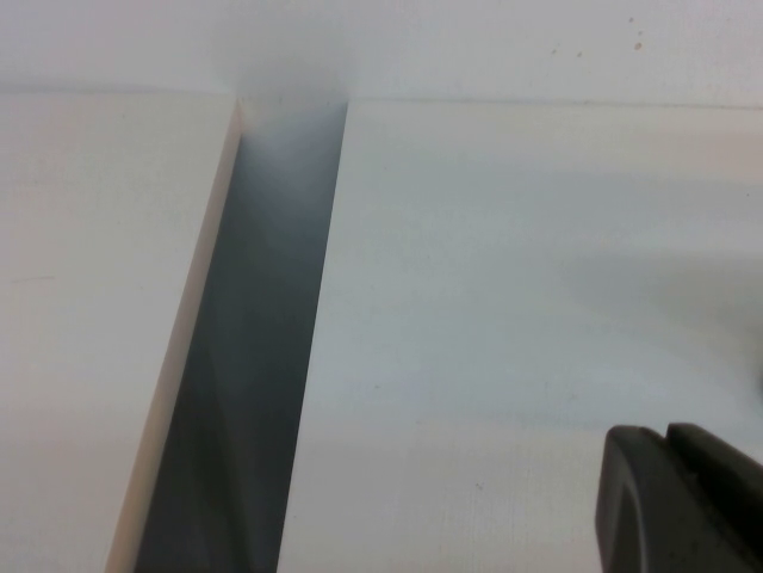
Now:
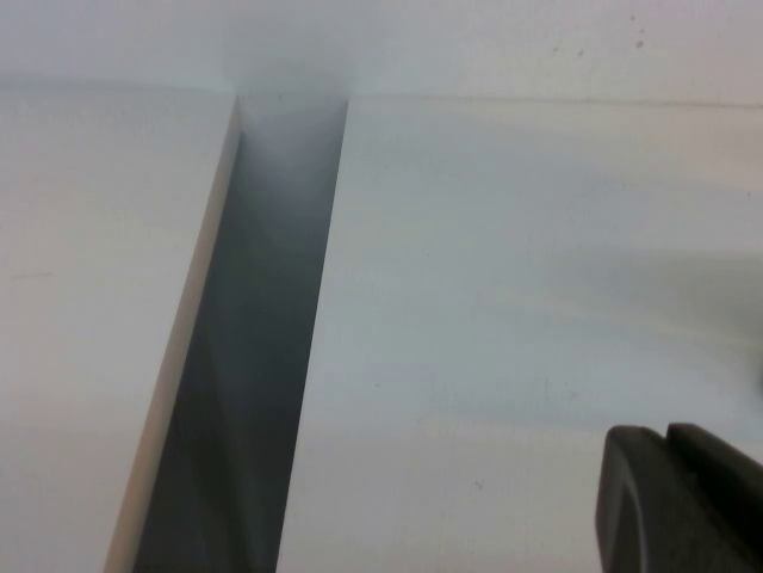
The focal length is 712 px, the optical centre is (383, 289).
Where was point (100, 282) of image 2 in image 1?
[100, 287]
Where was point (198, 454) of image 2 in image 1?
[200, 458]
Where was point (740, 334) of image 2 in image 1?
[740, 335]
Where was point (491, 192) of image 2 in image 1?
[490, 195]
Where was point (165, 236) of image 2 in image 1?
[164, 241]
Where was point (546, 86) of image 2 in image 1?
[545, 88]
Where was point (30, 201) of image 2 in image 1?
[30, 206]
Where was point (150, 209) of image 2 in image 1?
[150, 214]
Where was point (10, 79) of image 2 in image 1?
[10, 85]
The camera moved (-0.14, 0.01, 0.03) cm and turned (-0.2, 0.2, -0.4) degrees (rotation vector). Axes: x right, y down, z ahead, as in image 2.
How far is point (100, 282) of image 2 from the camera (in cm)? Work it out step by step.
In image 1: (100, 287)
Lens distortion: small
Corrected for the turn = (100, 287) rotated by (0.2, -0.2, 0.4) degrees = (97, 283)
Parallax in x = 97 - 100 = -3 px, too small to triangulate
Depth by eye ~ 39.4 cm
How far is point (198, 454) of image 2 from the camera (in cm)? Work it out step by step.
In image 1: (200, 458)
Lens distortion: small
Corrected for the turn = (200, 458) rotated by (0.2, -0.2, 0.4) degrees = (196, 454)
Parallax in x = 196 - 198 = -2 px, too small to triangulate
Depth by eye ~ 73.3 cm
